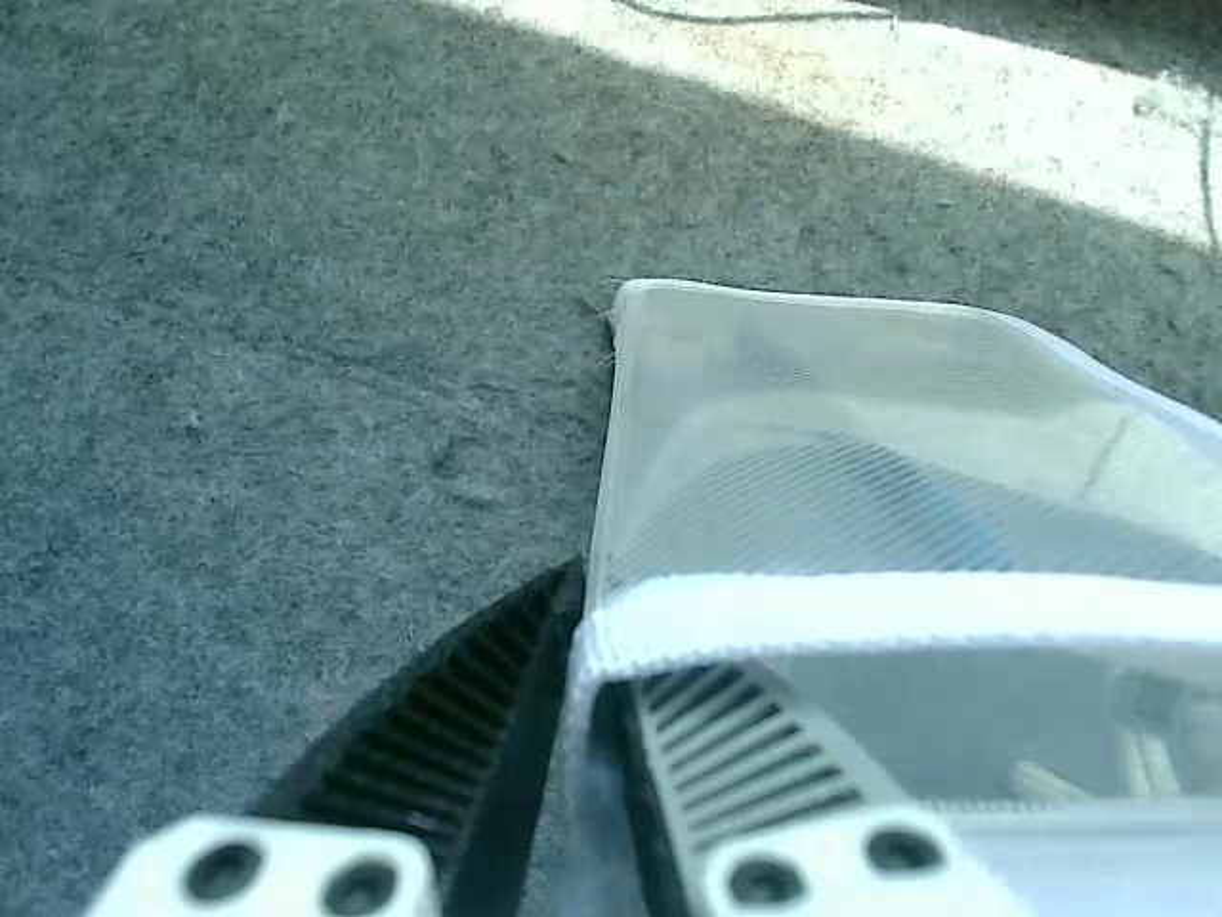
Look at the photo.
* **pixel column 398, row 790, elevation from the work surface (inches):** 7.5
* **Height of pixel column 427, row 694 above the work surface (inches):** 6.9
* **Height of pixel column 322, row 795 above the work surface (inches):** 7.6
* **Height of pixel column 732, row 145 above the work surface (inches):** 0.0
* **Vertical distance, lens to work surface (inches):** 11.1
